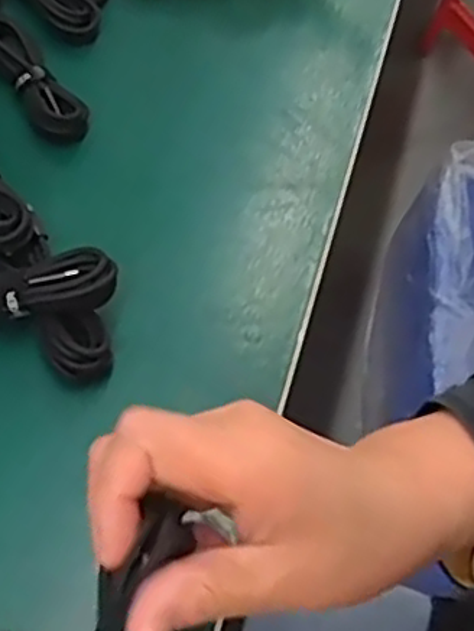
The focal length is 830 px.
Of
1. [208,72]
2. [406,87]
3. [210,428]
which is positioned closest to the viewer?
[210,428]

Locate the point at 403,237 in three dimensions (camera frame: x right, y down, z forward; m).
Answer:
(0.227, -0.109, 1.163)

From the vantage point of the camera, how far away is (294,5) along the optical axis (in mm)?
577

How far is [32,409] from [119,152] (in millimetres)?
176

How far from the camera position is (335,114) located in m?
0.523

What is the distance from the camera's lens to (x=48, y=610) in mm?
372

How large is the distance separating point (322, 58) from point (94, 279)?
24.4cm

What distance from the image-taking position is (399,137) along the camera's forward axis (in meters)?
1.755

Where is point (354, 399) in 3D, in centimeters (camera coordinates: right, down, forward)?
(16.6, 11.8, 123.6)

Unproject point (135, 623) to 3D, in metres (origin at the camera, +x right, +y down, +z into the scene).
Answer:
(-0.031, 0.092, 0.258)

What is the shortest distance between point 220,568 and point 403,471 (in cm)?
8.0

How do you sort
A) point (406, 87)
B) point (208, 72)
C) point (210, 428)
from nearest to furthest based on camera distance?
point (210, 428) < point (208, 72) < point (406, 87)

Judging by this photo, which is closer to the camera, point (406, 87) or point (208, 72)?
point (208, 72)

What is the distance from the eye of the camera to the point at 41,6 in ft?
1.760

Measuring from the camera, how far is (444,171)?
114.6cm

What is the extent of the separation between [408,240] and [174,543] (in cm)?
93.9

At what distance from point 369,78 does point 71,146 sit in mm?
203

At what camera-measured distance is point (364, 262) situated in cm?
152.5

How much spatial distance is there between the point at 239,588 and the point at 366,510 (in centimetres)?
5.1

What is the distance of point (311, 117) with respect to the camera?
52.1 centimetres

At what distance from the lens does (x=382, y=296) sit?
3.952 ft
